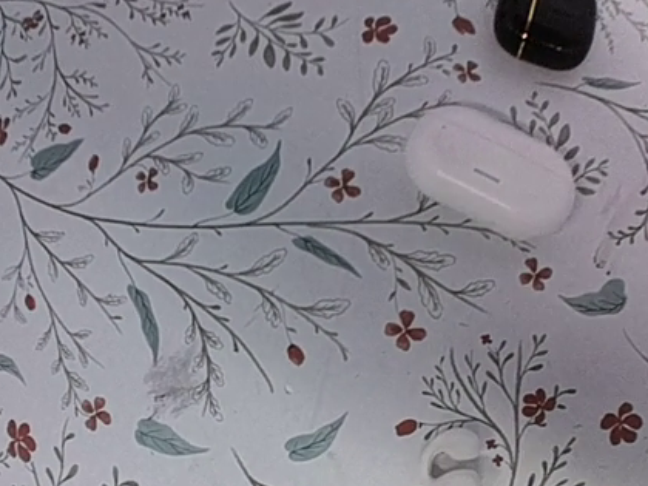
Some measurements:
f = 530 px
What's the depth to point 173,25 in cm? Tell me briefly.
It's roughly 24.7 centimeters from the lens.

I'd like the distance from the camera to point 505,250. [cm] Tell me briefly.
Depth: 19.4 centimeters.

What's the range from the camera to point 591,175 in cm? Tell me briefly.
It's roughly 19.7 centimeters from the lens.

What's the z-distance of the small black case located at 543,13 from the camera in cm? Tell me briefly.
19.5 centimeters.

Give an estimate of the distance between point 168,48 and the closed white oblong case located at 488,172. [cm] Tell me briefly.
Around 16.6 centimeters, point to point.

